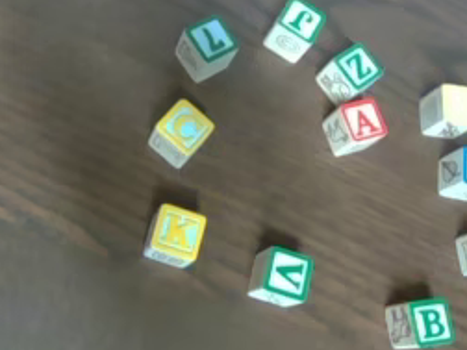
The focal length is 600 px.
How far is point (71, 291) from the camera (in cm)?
38.6
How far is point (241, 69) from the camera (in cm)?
45.0
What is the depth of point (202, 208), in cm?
41.8
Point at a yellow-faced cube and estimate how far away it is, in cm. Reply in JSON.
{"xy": [176, 225], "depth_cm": 37.9}
